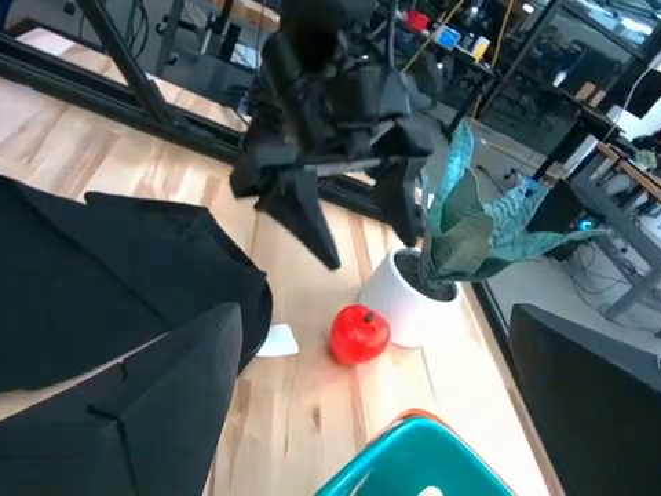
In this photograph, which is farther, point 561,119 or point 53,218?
point 561,119

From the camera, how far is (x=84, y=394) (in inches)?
2.50

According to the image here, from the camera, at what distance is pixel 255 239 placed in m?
0.53

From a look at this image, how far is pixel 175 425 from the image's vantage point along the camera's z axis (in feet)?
0.23

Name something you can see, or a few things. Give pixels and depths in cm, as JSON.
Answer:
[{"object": "basket", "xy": [424, 462], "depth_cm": 31.9}, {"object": "tomato", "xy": [358, 335], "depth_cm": 41.7}]

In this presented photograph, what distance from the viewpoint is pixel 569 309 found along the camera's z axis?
281.6 centimetres

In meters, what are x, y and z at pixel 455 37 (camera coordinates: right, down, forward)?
(1.078, -1.815, 3.816)

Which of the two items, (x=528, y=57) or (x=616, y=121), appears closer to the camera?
(x=616, y=121)

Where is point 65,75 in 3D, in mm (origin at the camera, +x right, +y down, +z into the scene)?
(-345, -225, 591)

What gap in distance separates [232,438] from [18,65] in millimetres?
526

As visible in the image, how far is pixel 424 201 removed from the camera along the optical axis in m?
0.45

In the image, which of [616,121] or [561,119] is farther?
[561,119]

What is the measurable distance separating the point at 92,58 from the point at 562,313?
9.163 feet

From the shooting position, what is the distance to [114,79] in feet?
2.15

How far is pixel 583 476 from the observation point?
0.08 meters

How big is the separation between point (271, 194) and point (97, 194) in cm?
21.2

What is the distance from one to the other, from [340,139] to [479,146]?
4.65 m

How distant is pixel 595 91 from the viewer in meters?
3.72
